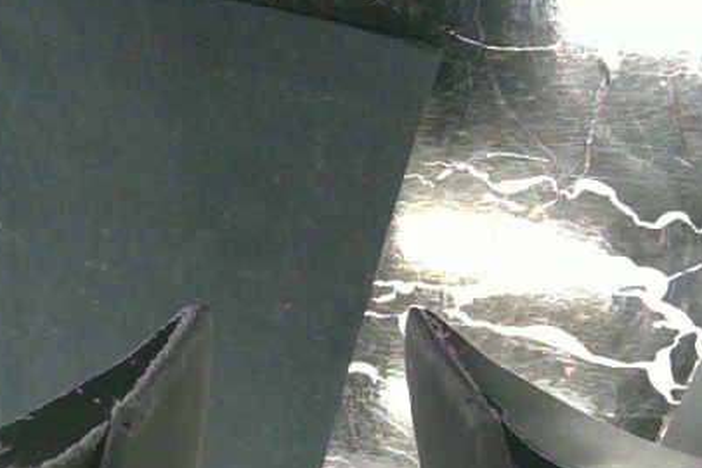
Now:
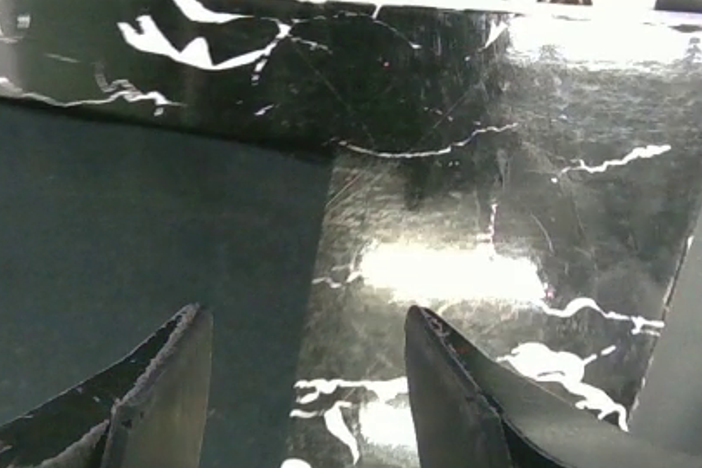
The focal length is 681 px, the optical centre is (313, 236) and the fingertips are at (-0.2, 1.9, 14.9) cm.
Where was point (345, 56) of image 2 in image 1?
out of view
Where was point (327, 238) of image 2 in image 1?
[424, 131]
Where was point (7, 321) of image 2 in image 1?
[97, 200]
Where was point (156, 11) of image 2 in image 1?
out of view
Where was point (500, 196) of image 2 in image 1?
[604, 98]
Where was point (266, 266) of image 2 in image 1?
[360, 155]
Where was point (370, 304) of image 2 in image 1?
[457, 204]
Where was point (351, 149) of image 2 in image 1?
[459, 39]
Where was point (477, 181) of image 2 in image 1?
[583, 80]
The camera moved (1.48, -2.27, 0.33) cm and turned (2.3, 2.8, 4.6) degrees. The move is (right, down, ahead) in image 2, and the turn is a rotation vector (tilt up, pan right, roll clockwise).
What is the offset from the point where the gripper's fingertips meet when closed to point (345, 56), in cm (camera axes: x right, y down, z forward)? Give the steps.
Same point in image 1: out of view, so can't triangulate
Depth by eye: about 15.6 cm
Right of the camera = (x - centre x) * depth / focal length = (345 - 313) * 15.6 / 681 = 0.7 cm
Down from the camera = (y - centre y) * depth / focal length = (56 - 236) * 15.6 / 681 = -4.1 cm
From the fingertips = (right, down, depth) - fingertips = (0.7, -4.1, 15.6) - (-0.2, 1.9, 14.9) = (0.9, -6.0, 0.7) cm
Would the fingertips close on that exact spot? no
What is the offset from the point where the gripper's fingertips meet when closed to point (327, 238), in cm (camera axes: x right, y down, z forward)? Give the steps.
Same point in image 1: (424, 131)
Lens distortion: small
Corrected for the turn = (424, 131) rotated by (-2.3, -2.8, -4.6) degrees = (382, 152)
Shift in y = 152 - 238 = -86 px
Pixels from centre = 152 - 236 = -84 px
Depth = (focal length * move down - pixels from centre * move ahead) / shift = (681 * (-2.27) - (-84) * 0.33) / (-86) = (-1545.87 - (-27.72)) / (-86) = -1518.15 / (-86) = 17.7 cm
Right of the camera = (x - centre x) * depth / focal length = (327 - 313) * 17.7 / 681 = 0.4 cm
Down from the camera = (y - centre y) * depth / focal length = (238 - 236) * 17.7 / 681 = 0.1 cm
From the fingertips = (right, down, depth) - fingertips = (0.4, 0.1, 17.7) - (-0.2, 1.9, 14.9) = (0.6, -1.8, 2.8) cm
Would the fingertips close on that exact spot? no
